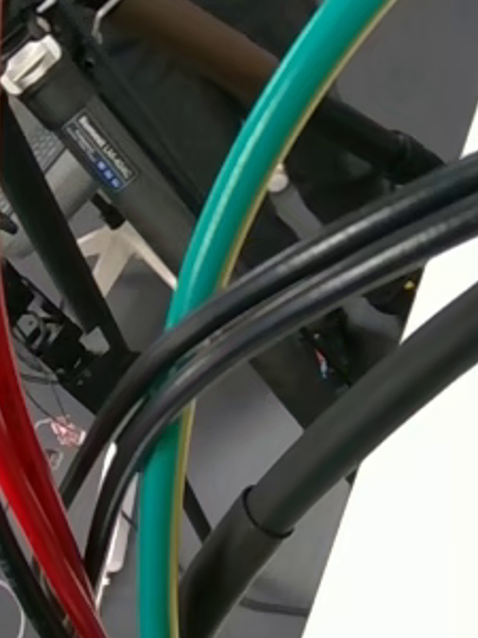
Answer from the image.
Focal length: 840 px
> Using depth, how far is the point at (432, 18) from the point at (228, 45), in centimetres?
About 141.4 centimetres.
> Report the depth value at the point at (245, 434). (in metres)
The camera is 1.714 metres from the point at (245, 434).
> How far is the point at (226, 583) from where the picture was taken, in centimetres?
Somewhere near 8.1 centimetres.
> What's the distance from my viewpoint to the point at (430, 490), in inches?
Approximately 19.2 inches.
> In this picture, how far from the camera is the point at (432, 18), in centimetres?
Somewhere near 205.5 centimetres.
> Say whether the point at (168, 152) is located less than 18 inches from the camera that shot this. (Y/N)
N
